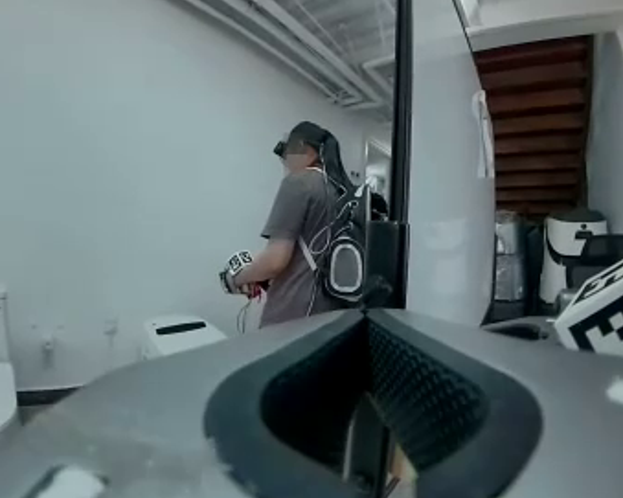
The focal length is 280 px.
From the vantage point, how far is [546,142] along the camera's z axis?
81.11 inches

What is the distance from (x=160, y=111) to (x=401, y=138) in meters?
1.90

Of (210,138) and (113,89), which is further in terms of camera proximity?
(210,138)

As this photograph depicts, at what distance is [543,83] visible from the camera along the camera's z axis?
1.55 m

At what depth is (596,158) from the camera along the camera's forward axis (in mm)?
1839

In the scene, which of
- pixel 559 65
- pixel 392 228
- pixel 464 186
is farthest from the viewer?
pixel 559 65

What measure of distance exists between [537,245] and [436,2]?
118.46 inches

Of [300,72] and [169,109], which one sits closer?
[169,109]

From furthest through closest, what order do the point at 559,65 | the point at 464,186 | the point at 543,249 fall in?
the point at 543,249 → the point at 559,65 → the point at 464,186

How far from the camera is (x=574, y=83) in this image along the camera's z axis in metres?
1.45

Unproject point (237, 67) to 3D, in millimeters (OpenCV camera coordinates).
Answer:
(-647, -1417, 1902)

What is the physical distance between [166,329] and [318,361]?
1687mm

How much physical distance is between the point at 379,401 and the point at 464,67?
2.338 feet

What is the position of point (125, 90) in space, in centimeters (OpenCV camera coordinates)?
(-120.8, -89.3, 141.4)

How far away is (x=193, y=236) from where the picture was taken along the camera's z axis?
1.90 m

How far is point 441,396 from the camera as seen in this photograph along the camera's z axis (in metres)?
0.07

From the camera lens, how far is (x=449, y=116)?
0.38 meters

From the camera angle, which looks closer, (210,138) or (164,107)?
(164,107)

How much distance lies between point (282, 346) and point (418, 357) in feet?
0.14

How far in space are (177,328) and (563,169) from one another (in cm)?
384.7

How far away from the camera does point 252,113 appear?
2.08m

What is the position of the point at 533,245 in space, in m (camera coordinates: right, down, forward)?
(2.295, 0.098, 2.418)

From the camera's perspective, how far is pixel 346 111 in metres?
2.92
